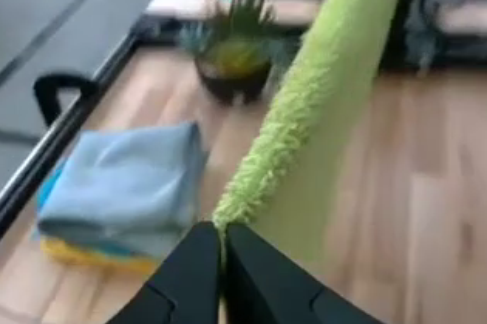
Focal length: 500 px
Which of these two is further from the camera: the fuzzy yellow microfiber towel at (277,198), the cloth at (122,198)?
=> the cloth
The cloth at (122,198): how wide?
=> 14.8 cm
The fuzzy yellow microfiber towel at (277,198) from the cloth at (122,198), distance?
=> 36.7 cm
